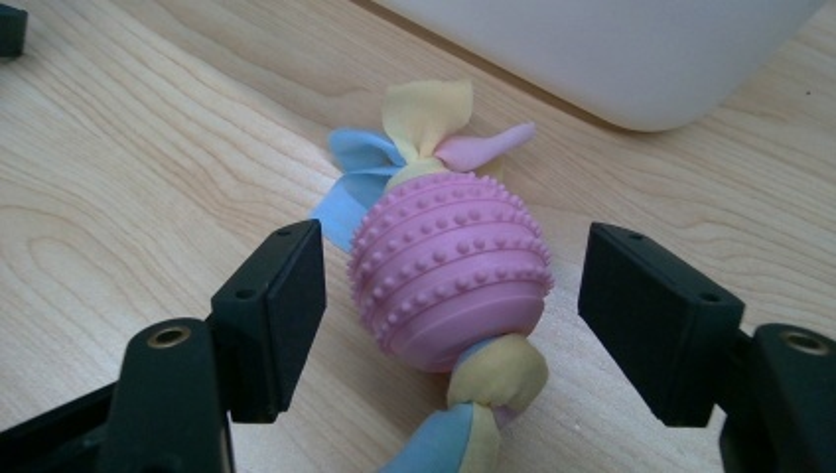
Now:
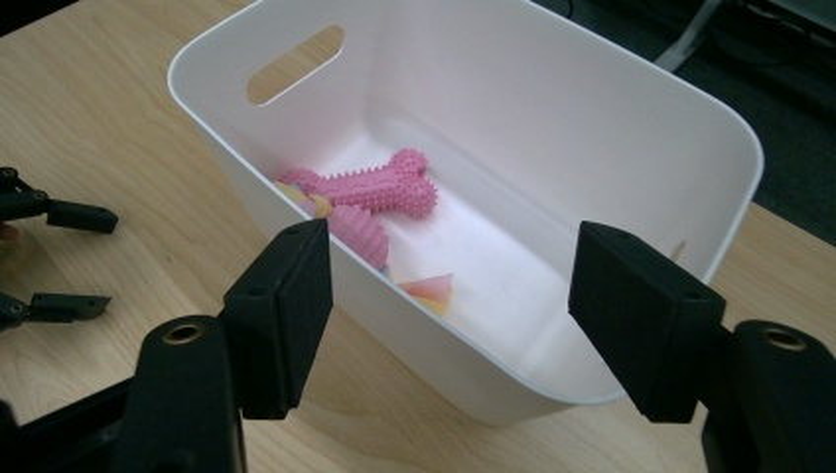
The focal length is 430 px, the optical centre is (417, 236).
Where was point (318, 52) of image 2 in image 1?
out of view
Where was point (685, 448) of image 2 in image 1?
out of view
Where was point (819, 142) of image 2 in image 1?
out of view
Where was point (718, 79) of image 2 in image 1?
out of view
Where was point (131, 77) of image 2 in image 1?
out of view
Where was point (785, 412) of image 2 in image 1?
on the gripper
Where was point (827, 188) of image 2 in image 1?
out of view
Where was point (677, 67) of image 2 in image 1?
out of view
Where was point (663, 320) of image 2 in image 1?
on the gripper
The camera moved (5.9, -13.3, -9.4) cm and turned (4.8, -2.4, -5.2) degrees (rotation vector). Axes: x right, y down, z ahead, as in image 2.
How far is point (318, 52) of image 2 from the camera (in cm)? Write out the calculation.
In image 1: out of view, so can't triangulate
Depth by eye ≈ 43.4 cm
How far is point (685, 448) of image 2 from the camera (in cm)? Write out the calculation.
In image 1: out of view, so can't triangulate
Depth by eye ≈ 26.9 cm
